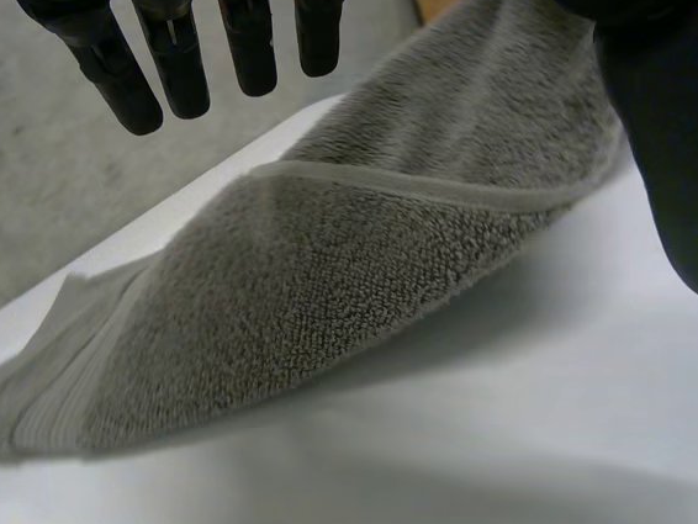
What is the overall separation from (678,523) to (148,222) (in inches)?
24.94

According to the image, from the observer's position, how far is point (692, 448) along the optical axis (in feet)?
0.54

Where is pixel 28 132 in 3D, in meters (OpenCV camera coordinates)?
(-0.397, -0.161, 0.580)

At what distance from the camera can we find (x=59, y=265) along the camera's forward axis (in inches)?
23.91

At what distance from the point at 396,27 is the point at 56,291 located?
41.25 inches

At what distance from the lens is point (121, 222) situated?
0.67 metres

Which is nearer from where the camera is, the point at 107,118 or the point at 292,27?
the point at 107,118

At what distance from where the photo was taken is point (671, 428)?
17.1 centimetres

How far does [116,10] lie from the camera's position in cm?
66.4

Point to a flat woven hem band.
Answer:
(432, 188)

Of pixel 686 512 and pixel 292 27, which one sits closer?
pixel 686 512

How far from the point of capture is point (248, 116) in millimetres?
856

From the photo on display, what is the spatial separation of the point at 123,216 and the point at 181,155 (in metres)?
0.14

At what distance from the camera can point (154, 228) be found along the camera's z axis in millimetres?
613

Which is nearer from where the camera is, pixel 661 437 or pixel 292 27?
pixel 661 437

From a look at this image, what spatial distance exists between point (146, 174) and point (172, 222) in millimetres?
145

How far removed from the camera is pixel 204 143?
78.2 cm

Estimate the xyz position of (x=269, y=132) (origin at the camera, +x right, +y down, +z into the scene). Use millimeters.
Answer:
(-145, -237, 875)
